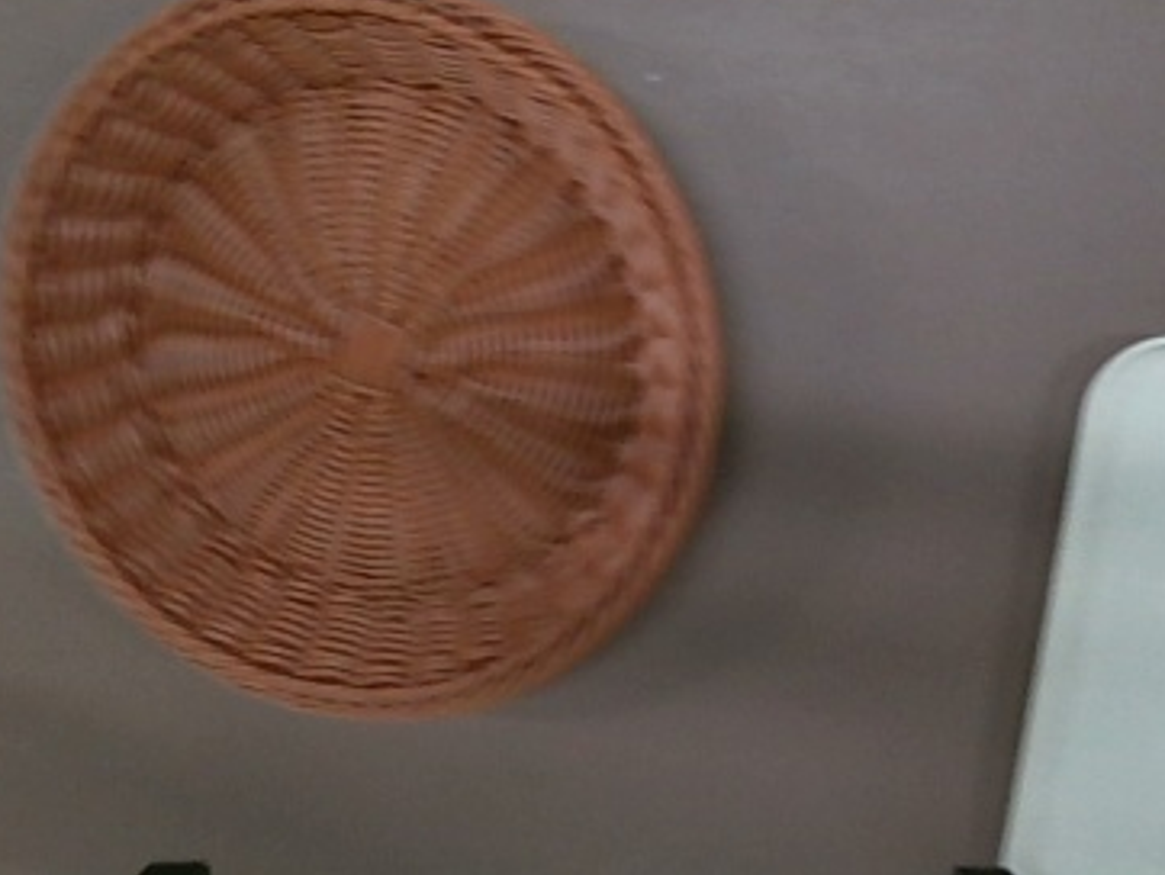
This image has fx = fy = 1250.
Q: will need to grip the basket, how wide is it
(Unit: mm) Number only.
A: 287
